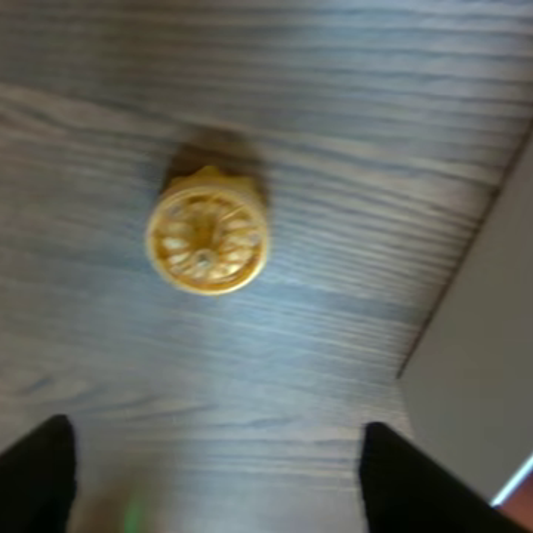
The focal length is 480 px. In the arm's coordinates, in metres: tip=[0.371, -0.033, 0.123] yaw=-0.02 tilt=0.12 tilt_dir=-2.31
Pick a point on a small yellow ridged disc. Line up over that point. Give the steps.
Small yellow ridged disc: pixel (208, 228)
Spot straight below the gripper: (240, 210)
Gap right in the image ~ -0.013 m
Gap up in the image ~ -0.008 m
Image right, in the arm's axes = (cos(yaw), sin(yaw)) = (cos(-0.02), sin(-0.02)) = (1.000, -0.020)
Image up, in the arm's axes = (-sin(yaw), cos(yaw)) = (0.020, 1.000)
Move = gap right * image right + gap up * image up = -0.013 * (1.000, -0.020) + (-0.008) * (0.020, 1.000) = (-0.013, -0.008) m
Target = tip + move = (0.371, -0.033) + (-0.013, -0.008) = (0.358, -0.041) m
Length of the move = sqrt((-0.013)**2 + (-0.008)**2) = 0.015 m
Lined up to begin with (within 0.02 m)? 0.015 < 0.02, so yes
